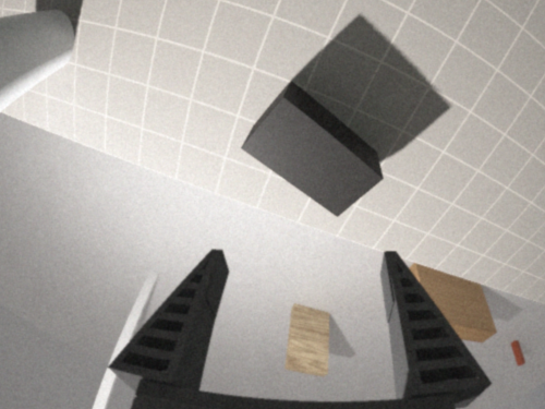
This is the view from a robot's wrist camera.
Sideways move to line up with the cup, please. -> Left: 184 mm
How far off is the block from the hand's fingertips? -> 90 mm
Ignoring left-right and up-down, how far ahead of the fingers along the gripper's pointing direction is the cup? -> 59 mm
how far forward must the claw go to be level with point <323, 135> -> 89 mm
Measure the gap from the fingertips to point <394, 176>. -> 146 mm
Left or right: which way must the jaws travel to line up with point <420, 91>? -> Right
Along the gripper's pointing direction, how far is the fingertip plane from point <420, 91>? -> 125 mm
